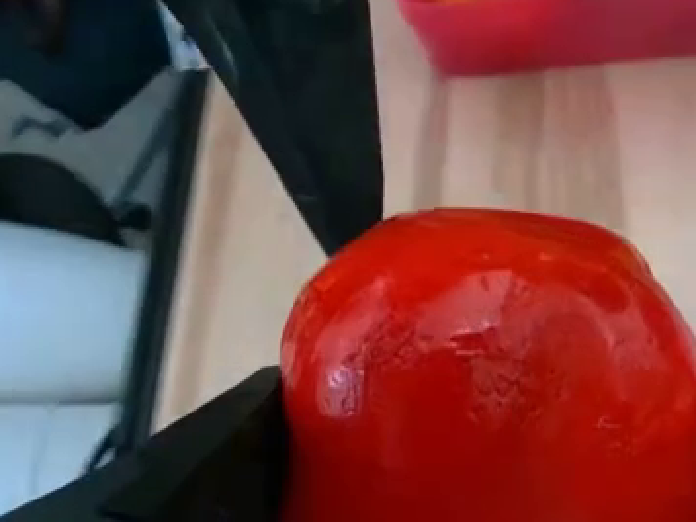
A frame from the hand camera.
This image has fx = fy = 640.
- Please report the distance between the lens and pixel (573,376).
- It's about 3.1 inches away.
- Find the distance between pixel (522,67) and the camera.
- The depth is 13.1 inches.
- Tell me whether pixel (395,348) is closer to the camera than pixel (638,241).
- Yes
- Tell me the distance from the viewpoint to pixel (313,397).
- The depth is 3.5 inches.
